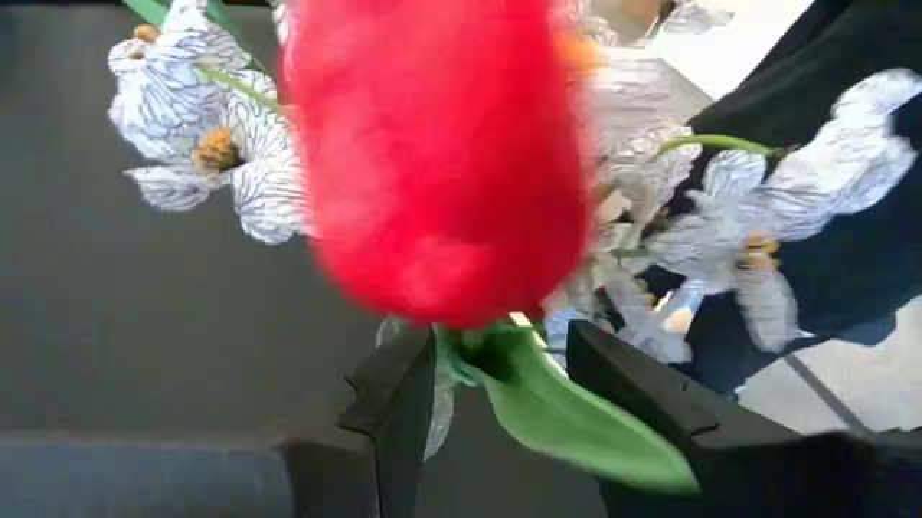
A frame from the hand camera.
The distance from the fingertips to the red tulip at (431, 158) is 2.1 inches.
